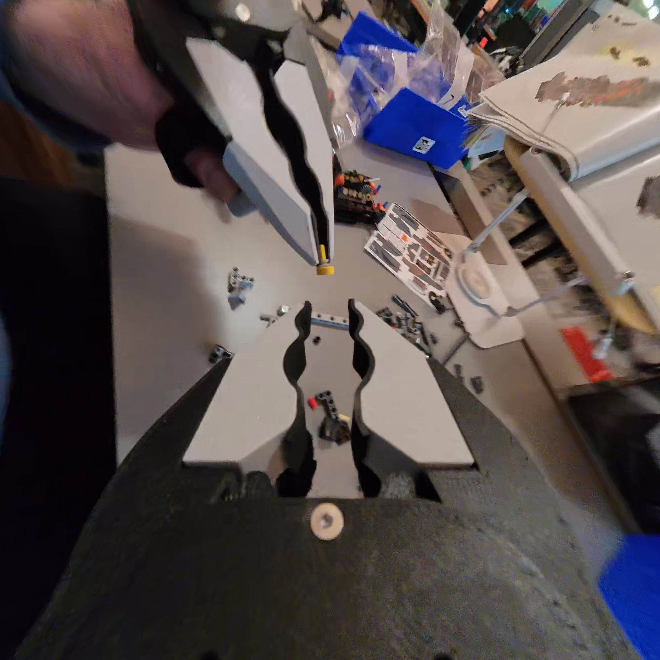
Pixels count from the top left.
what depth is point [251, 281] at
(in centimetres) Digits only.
28.0
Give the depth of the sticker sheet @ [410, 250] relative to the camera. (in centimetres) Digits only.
44.7
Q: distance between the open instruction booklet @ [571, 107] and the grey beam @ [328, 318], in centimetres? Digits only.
41.9
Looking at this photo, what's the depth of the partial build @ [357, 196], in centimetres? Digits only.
38.6
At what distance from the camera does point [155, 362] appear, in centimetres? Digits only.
21.5
